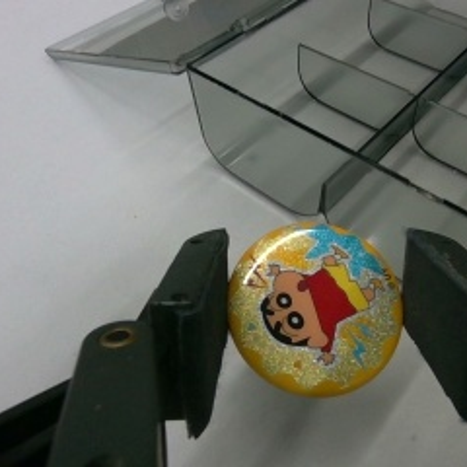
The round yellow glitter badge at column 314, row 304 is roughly 3.7 cm across.
